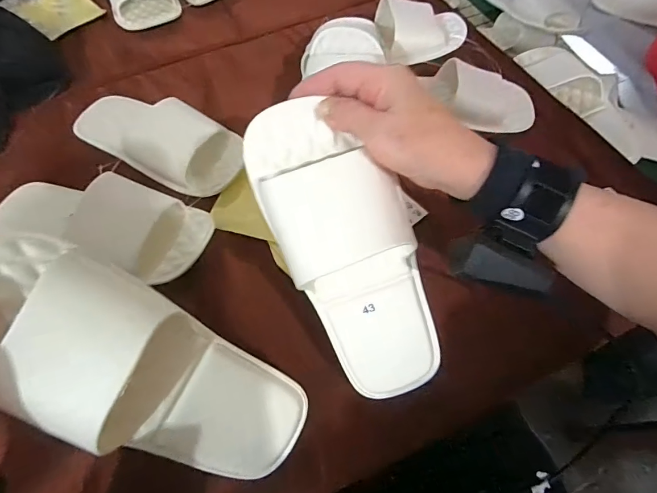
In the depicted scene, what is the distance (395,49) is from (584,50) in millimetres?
379

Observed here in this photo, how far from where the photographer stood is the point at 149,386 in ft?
0.89

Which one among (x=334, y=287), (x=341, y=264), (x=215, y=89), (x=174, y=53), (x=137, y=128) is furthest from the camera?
(x=174, y=53)

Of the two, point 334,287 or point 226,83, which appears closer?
point 334,287

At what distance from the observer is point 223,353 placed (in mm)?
299

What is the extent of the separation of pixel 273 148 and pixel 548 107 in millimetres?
405

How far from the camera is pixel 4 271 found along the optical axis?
0.830 feet

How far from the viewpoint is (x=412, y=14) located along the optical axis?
21.84 inches

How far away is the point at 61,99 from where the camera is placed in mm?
564

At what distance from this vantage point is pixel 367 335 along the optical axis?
12.82 inches

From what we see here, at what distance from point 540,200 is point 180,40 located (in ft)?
2.05

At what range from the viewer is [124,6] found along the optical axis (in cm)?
65.0

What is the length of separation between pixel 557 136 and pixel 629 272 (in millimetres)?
272

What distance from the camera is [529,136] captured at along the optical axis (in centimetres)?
46.8

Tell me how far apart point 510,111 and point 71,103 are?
1.940 feet

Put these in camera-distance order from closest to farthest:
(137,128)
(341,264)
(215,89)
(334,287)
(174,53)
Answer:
(341,264) → (334,287) → (137,128) → (215,89) → (174,53)

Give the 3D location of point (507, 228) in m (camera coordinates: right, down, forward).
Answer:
(0.122, -0.012, 0.262)

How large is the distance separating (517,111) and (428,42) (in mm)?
162

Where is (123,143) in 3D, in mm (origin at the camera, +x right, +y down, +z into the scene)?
(-246, -124, 484)

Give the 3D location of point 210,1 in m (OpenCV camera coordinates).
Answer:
(-0.195, -0.410, 0.665)

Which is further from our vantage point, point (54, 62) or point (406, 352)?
point (54, 62)

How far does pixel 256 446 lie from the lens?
304mm

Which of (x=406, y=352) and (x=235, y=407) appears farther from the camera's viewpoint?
(x=406, y=352)
